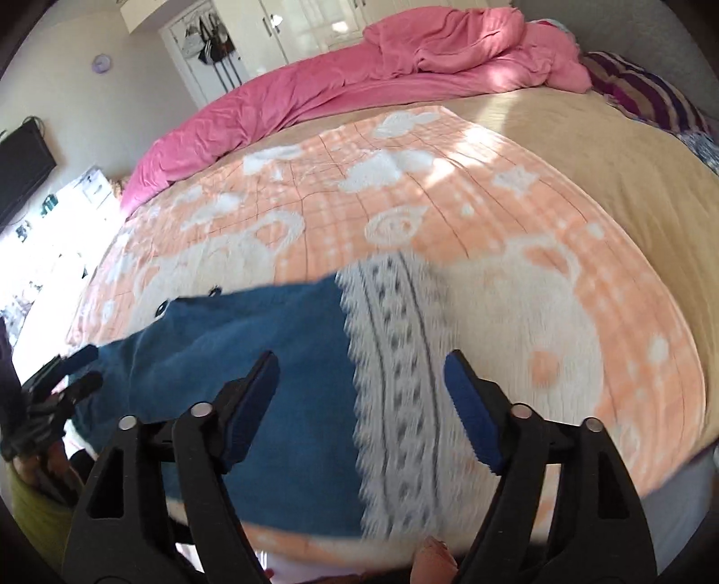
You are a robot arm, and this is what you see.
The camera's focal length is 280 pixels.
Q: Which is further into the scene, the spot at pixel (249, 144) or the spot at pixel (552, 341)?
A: The spot at pixel (249, 144)
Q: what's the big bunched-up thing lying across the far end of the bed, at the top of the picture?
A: a pink quilt or duvet
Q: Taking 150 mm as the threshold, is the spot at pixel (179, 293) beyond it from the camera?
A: Yes
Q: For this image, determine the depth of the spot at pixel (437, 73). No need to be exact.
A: 530 mm
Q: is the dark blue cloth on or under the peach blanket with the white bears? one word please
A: on
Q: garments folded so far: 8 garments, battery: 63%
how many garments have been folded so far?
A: 8 garments
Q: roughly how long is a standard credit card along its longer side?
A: about 8.6 cm
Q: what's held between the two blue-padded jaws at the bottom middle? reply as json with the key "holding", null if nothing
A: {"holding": null}
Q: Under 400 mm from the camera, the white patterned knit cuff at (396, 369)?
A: Yes
